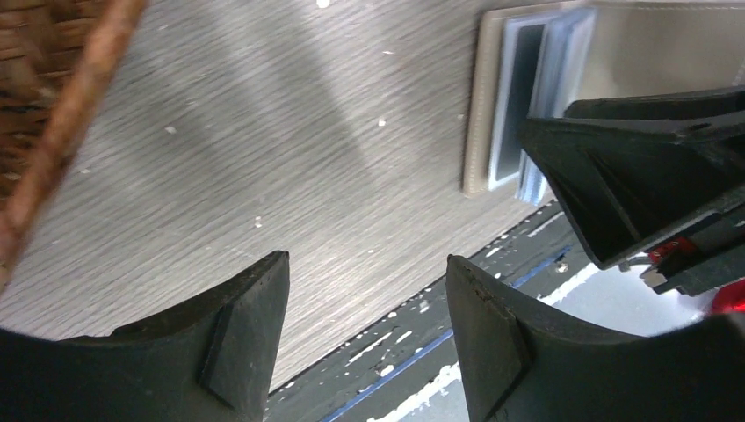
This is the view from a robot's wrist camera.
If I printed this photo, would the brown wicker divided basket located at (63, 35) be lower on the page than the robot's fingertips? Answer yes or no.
No.
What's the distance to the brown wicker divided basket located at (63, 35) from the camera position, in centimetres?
About 11.6cm.
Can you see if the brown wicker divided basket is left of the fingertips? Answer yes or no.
Yes.
